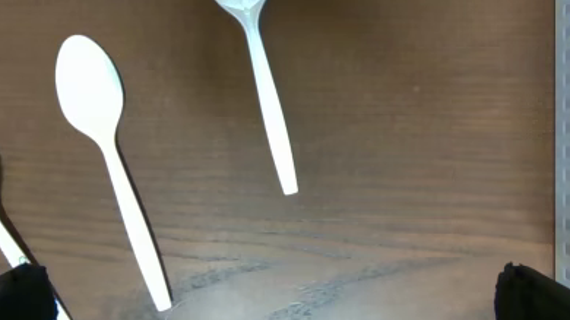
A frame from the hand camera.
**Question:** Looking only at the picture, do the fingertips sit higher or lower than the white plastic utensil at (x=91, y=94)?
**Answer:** In the picture, the fingertips appear lower than the white plastic utensil at (x=91, y=94).

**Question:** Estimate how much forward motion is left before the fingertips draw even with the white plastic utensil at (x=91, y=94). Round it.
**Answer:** Looks like 7 inches.

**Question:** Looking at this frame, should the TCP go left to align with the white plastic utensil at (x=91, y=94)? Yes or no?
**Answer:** Yes

